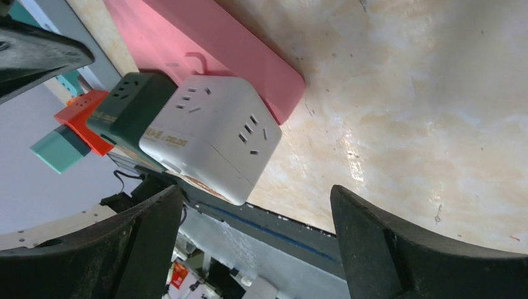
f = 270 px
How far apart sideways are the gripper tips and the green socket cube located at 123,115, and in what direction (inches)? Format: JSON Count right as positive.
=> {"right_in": -3.6}
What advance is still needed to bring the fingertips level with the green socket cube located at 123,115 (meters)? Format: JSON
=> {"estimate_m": 0.057}
